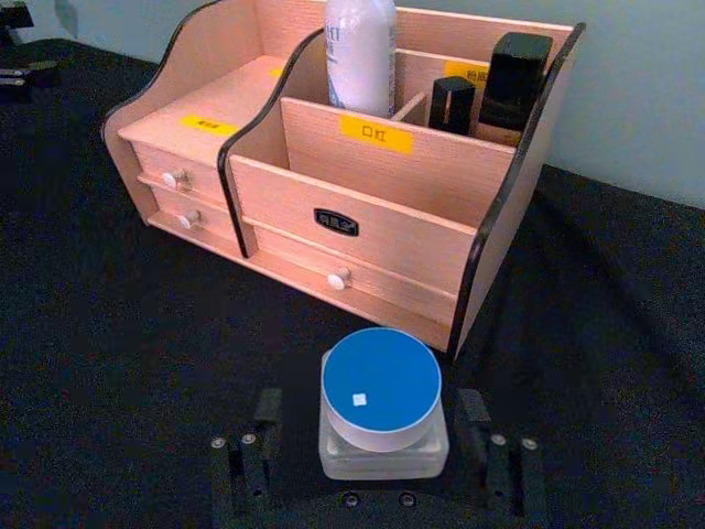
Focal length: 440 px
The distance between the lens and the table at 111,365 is 27.1cm.
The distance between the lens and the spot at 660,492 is 20.6cm.
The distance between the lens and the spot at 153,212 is 36.4cm.
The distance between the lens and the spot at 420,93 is 30.0cm.
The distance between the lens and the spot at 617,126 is 36.5cm.
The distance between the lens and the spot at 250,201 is 28.5cm.
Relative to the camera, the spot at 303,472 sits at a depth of 22.1cm.
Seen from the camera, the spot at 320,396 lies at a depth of 25.0cm.
